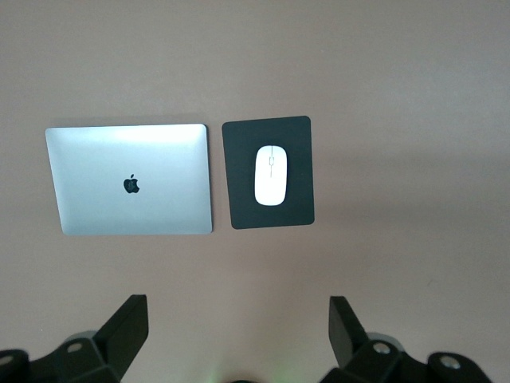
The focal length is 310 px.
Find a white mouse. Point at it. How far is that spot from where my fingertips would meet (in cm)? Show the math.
Where the fingertips would meet: pixel (238, 311), depth ≈ 16.4 cm
White mouse: pixel (272, 157), depth ≈ 56.1 cm
Forward = object depth - fingertip depth = 56.1 - 16.4 = 39.7 cm
Right of the fingertips ≈ 3.7 cm
Down from the fingertips ≈ -13.0 cm
Total distance = √(forward² + right² + down²) = √(39.7² + 3.7² + (-13.0)²) = 41.9 cm
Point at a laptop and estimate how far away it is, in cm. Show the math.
Pixel: (126, 179)
Edges: (53, 182), (208, 178)
Span in the image = √((208 - 53)² + (182 - 178)²) = 155 px
Actual span ≈ 30.5 cm
Distance = focal length · actual span / span in the image = 310 · 30.5 / 155 = 61.0 cm
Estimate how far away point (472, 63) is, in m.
0.542
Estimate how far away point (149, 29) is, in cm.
53.8
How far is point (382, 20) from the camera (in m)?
0.529
